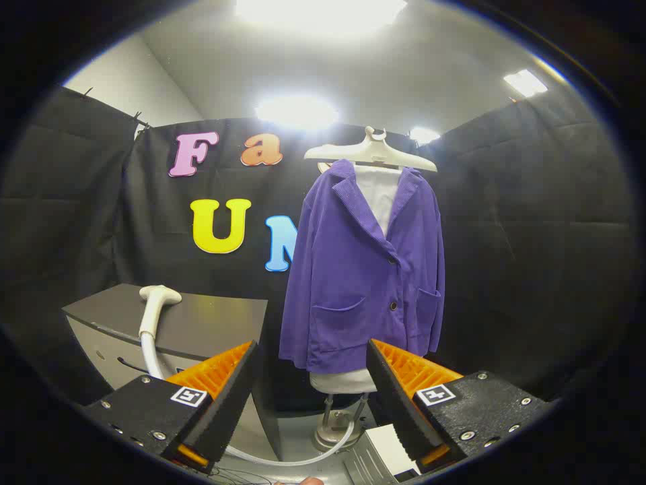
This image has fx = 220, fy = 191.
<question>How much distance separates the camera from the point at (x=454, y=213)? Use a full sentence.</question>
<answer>The point at (x=454, y=213) lies at roughly 36.6in from the camera.</answer>
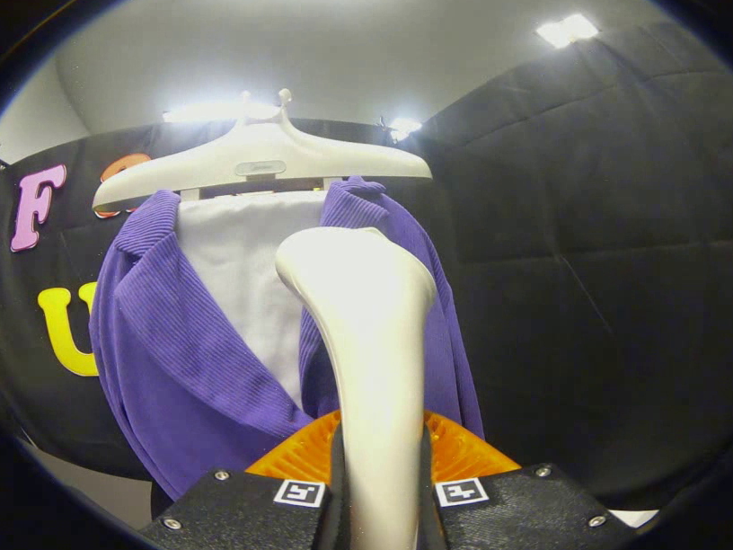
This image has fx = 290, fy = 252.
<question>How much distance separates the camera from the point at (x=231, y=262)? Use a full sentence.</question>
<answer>The point at (x=231, y=262) lies at roughly 8.8in from the camera.</answer>
